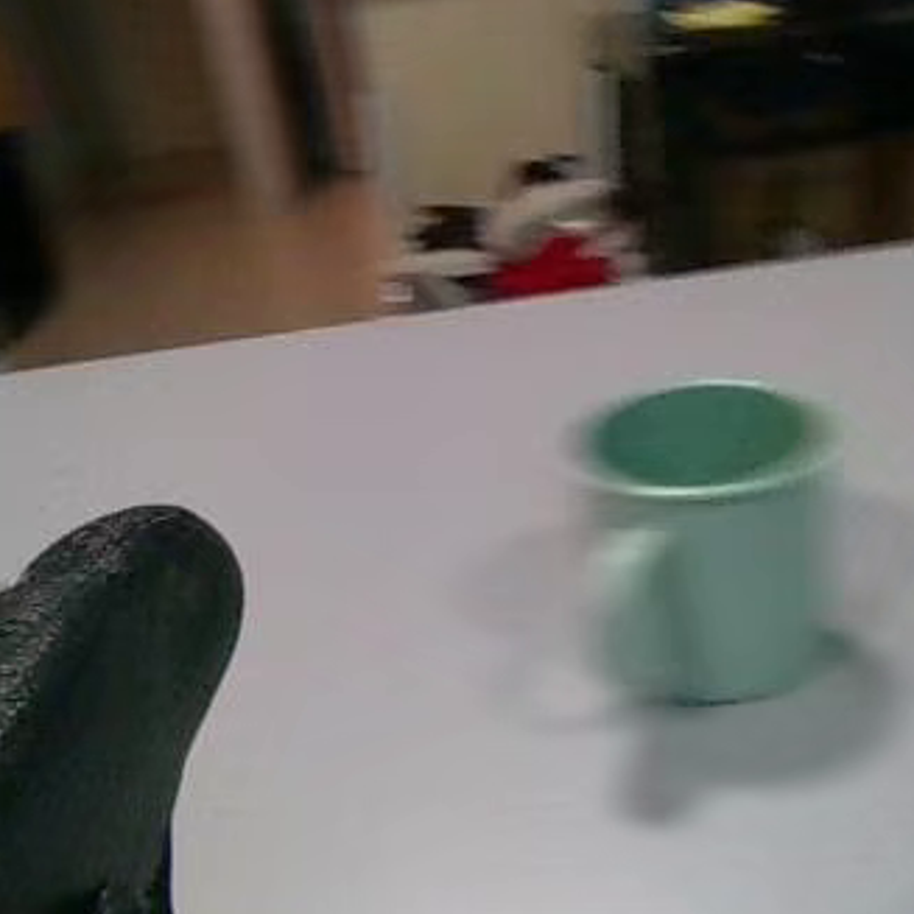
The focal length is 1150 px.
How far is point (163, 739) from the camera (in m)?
0.09
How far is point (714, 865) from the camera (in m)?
0.30
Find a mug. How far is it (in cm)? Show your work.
Position in the image: (700, 621)
Opposite edges: (708, 384), (708, 702)
Apparent size = 702 - 384 = 318 px
Real size: about 10.6 cm
Depth = focal length * real size / apparent size = 1150 * 10.6 / 318 = 38.3 cm
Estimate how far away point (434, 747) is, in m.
0.36
